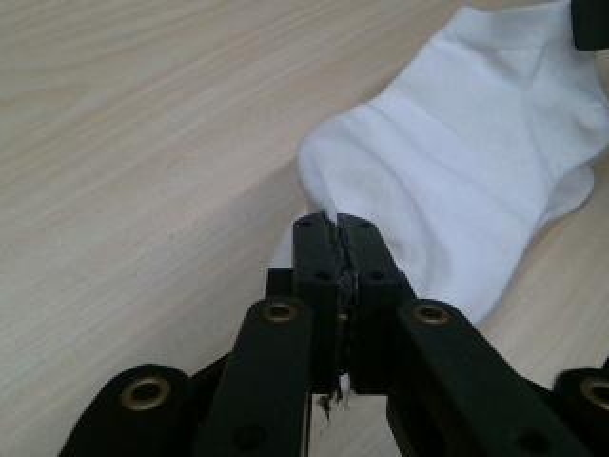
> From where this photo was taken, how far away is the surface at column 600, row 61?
27.0 cm
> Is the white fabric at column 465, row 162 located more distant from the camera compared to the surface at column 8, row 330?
Yes
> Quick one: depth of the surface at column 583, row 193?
20.5 cm
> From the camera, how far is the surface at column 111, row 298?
14.7 cm
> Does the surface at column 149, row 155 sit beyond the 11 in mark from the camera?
No
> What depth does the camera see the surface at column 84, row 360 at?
13.6 cm
